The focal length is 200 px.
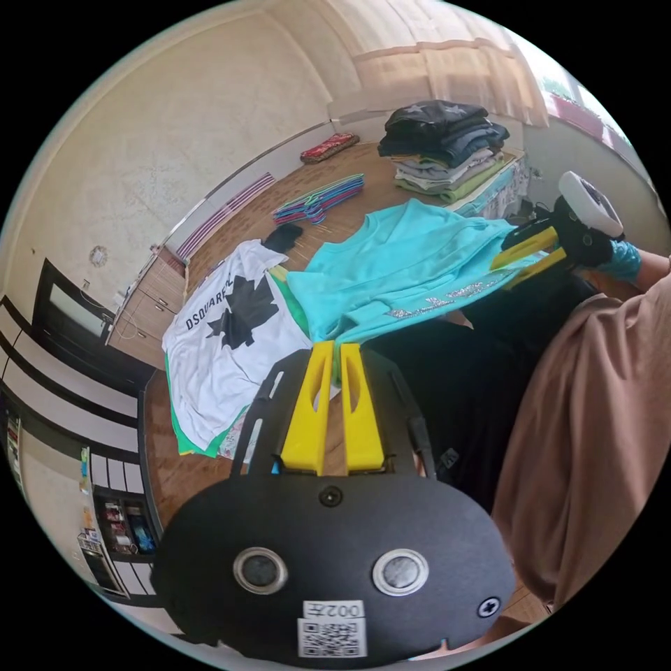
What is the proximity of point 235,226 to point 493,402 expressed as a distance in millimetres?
1971

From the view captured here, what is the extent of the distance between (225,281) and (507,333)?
89.1 cm

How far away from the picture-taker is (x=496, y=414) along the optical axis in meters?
0.186

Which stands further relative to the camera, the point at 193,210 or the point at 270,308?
the point at 193,210

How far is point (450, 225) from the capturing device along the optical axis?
16.90 inches

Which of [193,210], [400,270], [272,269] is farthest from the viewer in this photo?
[193,210]

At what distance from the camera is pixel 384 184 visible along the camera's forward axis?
0.779 metres

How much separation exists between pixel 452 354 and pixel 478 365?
4.5 cm

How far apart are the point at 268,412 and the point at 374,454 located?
4.5cm

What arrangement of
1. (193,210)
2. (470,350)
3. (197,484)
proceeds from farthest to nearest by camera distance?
1. (193,210)
2. (197,484)
3. (470,350)

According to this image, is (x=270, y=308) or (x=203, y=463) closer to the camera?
(x=270, y=308)

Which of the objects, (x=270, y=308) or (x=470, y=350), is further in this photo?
(x=270, y=308)

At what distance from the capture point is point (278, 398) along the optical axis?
0.269 feet

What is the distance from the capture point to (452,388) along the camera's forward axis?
241 millimetres

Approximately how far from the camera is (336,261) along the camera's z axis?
0.562 meters

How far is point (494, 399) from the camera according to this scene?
0.647ft

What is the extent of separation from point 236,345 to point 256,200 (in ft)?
6.318

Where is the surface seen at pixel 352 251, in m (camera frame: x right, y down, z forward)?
(0.043, -0.270, 0.560)

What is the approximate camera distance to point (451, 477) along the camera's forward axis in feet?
0.646

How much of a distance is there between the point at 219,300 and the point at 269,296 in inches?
12.81

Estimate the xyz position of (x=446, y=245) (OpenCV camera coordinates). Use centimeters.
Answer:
(26.4, -23.3, 41.0)

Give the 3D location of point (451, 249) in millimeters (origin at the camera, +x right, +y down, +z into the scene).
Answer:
(265, -213, 390)

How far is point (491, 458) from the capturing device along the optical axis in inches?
6.65
